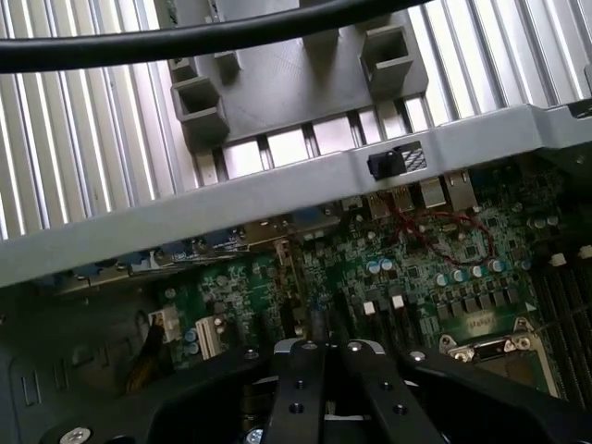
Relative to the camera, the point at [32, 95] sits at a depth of 32 cm.
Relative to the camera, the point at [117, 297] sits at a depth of 24 cm.
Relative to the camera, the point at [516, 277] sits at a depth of 26 cm.
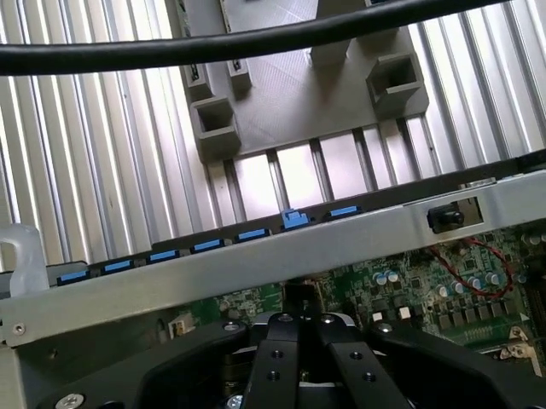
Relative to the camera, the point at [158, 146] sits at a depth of 30 cm.
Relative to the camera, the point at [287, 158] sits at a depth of 30 cm.
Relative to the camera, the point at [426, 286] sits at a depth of 27 cm.
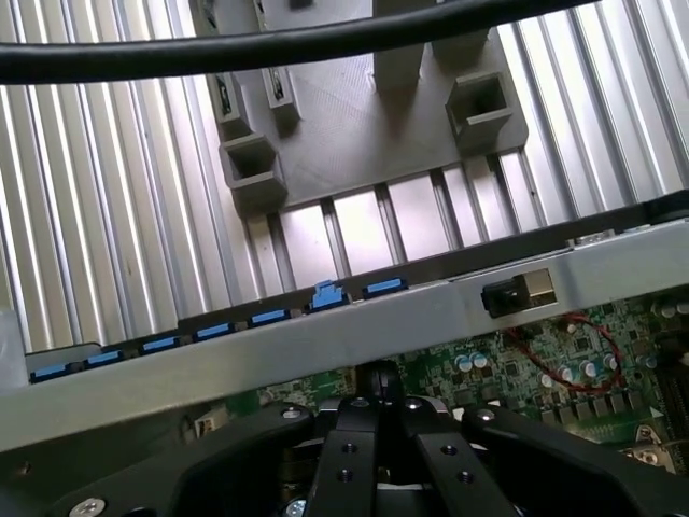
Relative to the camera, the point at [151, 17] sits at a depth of 32 cm.
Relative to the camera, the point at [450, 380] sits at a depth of 26 cm.
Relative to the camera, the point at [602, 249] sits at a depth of 12 cm.
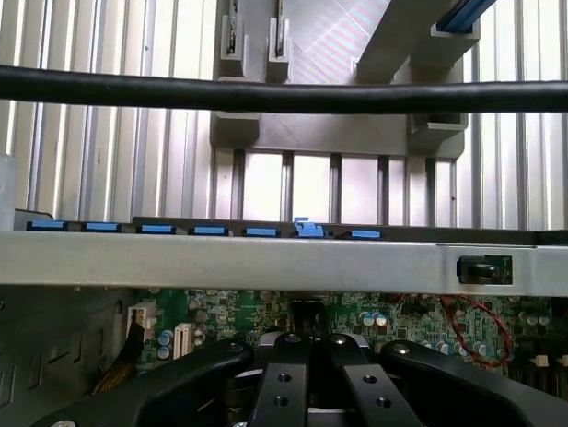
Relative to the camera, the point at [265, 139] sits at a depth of 29 cm.
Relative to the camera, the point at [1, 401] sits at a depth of 13 cm.
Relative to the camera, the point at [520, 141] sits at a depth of 31 cm.
